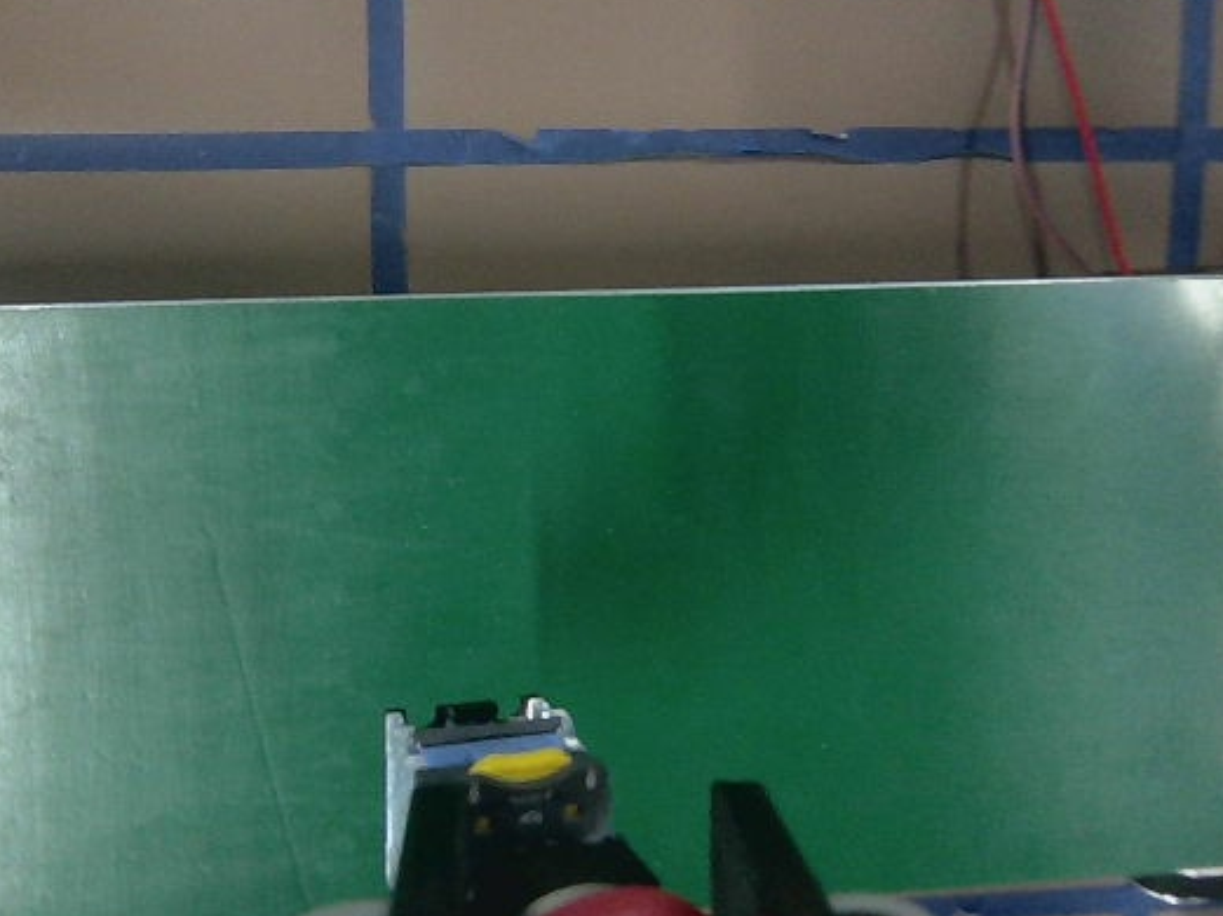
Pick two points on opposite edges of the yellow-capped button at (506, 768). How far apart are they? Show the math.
Real span ≈ 1.5 cm
Edges: (470, 773), (568, 762)
Span in the image = sqrt((568 - 470)^2 + (773 - 762)^2) = 99 px
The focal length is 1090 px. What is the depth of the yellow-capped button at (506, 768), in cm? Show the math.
Distance = focal length * real span / span in the image = 1090 * 1.5 / 99 = 16.5 cm
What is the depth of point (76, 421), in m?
0.242
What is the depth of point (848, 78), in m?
0.313
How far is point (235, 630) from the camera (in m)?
0.251
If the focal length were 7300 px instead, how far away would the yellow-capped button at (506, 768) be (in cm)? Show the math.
Distance = focal length * real span / span in the image = 7300 * 1.5 / 99 = 110.6 cm
